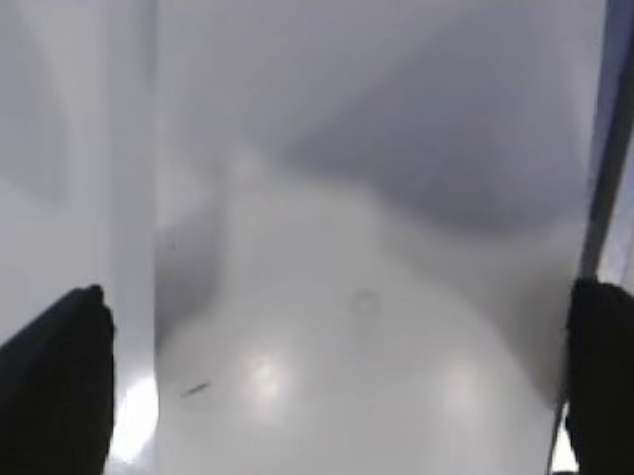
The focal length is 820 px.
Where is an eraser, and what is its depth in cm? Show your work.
Pixel: (374, 129)
Opposite edges: (155, 234), (581, 238)
Size in the image = √((581 - 155)² + (238 - 234)²) = 426 px
Physical size ≈ 6.2 cm
Distance = focal length × physical size / size in the image = 820 × 6.2 / 426 = 11.9 cm
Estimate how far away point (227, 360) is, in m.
0.124
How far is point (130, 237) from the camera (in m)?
0.158
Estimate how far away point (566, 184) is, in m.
0.118
